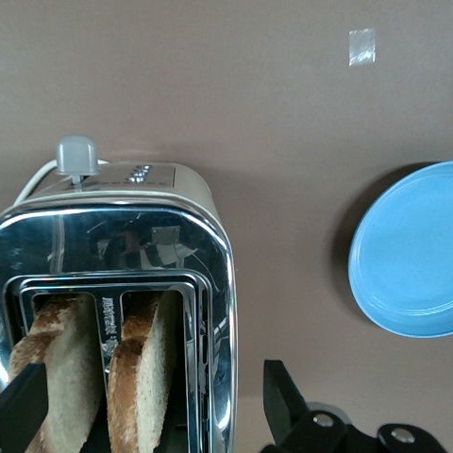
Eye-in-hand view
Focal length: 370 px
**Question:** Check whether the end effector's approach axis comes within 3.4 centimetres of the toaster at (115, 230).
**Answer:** no

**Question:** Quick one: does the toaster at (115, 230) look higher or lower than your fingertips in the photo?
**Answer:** higher

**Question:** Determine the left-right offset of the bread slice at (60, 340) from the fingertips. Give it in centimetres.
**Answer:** 5.7 centimetres left

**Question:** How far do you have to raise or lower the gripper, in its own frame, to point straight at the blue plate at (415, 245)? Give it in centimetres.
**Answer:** 2.5 centimetres up

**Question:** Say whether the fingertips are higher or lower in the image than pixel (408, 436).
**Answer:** higher

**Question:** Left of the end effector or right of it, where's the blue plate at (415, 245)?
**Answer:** right

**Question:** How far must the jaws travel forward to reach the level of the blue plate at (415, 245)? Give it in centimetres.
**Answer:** approximately 23.3 centimetres

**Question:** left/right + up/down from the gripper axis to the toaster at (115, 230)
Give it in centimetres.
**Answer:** 2.5 centimetres left, then 5.9 centimetres up

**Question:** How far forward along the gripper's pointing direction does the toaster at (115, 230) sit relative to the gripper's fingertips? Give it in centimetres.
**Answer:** approximately 4.1 centimetres

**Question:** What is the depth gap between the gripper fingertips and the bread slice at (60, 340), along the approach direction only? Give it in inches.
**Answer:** approximately 1.6 inches

